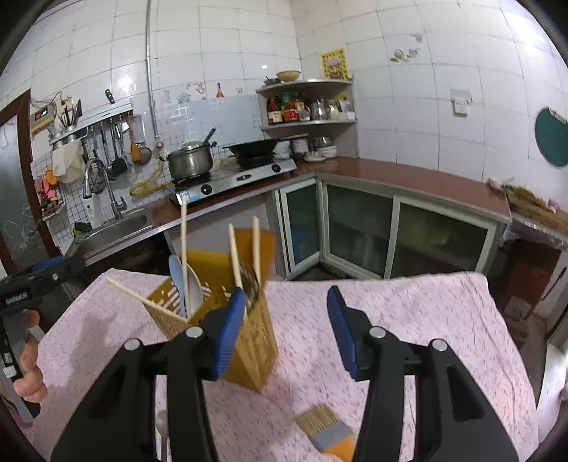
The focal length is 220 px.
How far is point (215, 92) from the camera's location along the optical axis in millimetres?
1262

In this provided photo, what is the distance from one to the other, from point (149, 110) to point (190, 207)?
79.0cm

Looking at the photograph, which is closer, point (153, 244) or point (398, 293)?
point (398, 293)

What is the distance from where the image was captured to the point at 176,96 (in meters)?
1.105

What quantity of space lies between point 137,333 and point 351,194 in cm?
115.4

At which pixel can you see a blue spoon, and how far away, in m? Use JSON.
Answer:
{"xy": [176, 281], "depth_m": 0.280}

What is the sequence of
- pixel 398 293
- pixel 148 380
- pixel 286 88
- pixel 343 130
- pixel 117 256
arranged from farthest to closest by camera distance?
pixel 343 130 → pixel 286 88 → pixel 117 256 → pixel 398 293 → pixel 148 380

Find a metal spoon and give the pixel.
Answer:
[162,430]

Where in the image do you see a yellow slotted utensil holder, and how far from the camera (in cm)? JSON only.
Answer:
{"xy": [249, 341], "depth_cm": 20.7}

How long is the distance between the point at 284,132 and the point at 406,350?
1.830 meters

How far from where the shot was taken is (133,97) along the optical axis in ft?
3.033

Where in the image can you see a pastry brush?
[325,428]

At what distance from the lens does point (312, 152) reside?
1.650 m

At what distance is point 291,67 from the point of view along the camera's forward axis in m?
1.553

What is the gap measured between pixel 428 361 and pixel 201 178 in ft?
3.849

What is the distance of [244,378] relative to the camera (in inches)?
8.73

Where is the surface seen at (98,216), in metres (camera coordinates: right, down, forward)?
(-1.150, -0.106, 0.983)

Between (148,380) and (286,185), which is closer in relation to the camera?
(148,380)

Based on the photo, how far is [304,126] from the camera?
170.9 centimetres

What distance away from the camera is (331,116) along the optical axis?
1423 mm

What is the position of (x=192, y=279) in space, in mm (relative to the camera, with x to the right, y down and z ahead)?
(-120, 60, 262)
